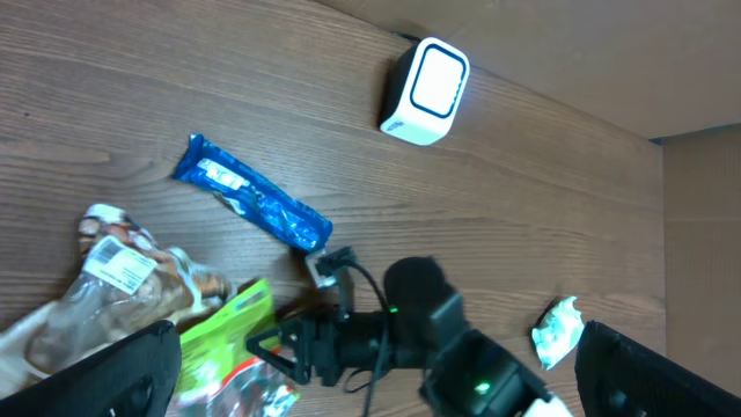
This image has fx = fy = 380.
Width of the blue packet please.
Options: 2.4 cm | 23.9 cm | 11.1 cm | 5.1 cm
5.1 cm
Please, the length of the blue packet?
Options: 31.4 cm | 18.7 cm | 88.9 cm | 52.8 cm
18.7 cm
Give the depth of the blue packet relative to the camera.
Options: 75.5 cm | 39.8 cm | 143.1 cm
39.8 cm
